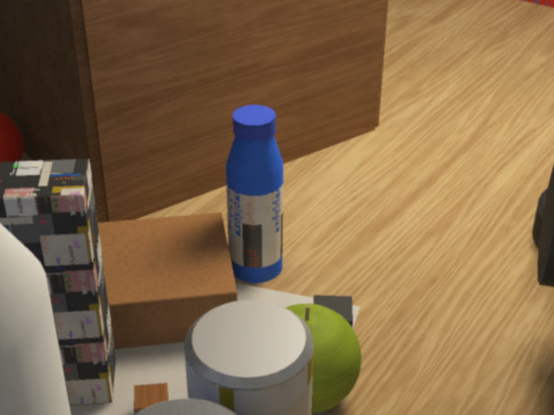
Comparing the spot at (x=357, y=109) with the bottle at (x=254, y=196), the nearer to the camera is the bottle at (x=254, y=196).
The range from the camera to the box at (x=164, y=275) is 24.8 inches.
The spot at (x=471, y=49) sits 41.4 inches from the camera.
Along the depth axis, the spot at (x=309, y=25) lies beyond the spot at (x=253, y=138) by 5.9 inches.
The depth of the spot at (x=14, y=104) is 32.5 inches.
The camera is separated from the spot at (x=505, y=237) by 29.1 inches.
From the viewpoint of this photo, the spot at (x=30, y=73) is 29.8 inches away.
